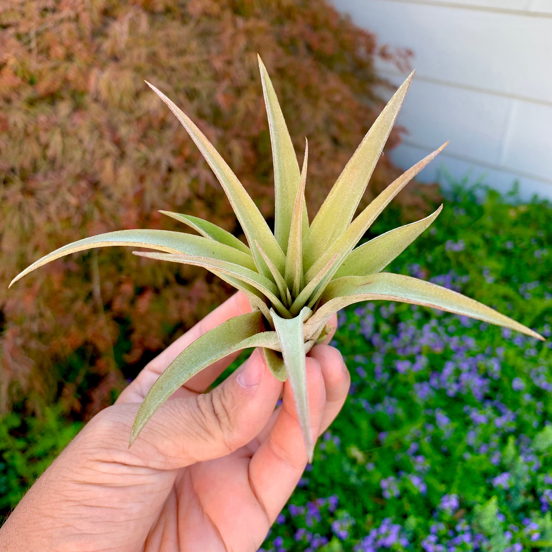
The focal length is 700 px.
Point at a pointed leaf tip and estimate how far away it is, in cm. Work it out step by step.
Location: (232, 192)
Edges: (145, 81), (283, 270)
Span in pixels = sqrt((283 - 145)^2 + (270 - 81)^2) = 234 px
Physical span: about 7.8 cm
Depth = focal length * physical span / span in pixels = 700 * 7.8 / 234 = 23.3 cm
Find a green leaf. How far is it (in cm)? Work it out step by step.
Location: (150, 243)
Edges: (13, 279), (246, 254)
Span in pixels = sqrt((246 - 13)^2 + (279 - 254)^2) = 234 px
Physical span: about 7.5 cm
Depth = focal length * physical span / span in pixels = 700 * 7.5 / 234 = 22.4 cm
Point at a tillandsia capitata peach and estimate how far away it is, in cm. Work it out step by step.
Location: (288, 258)
Edges: (14, 281), (439, 208)
Span in pixels = sqrt((439 - 14)^2 + (281 - 208)^2) = 431 px
Physical span: about 14.1 cm
Depth = focal length * physical span / span in pixels = 700 * 14.1 / 431 = 22.9 cm
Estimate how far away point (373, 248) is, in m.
0.239
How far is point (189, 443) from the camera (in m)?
0.256
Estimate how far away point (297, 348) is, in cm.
19.9
